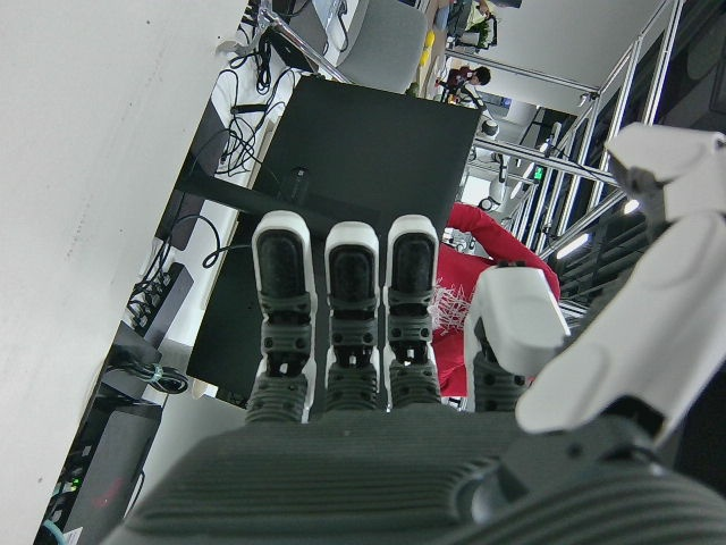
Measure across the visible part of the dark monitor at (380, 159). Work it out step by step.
Physical span ≈ 31.8 cm
Edges: (276, 128), (459, 183)
Span in the image = √((459 − 276)² + (183 − 128)²) = 191 px
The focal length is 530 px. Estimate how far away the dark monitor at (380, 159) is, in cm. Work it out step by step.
Distance from the camera = focal length × physical span ÷ span in the image = 530 × 31.8 ÷ 191 = 88.2 cm
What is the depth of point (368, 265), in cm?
19.5
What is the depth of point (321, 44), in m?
1.071
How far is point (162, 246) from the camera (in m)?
0.834
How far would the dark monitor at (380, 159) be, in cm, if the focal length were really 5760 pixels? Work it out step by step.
Distance from the camera = focal length × physical span ÷ span in the image = 5760 × 31.8 ÷ 191 = 959.0 cm
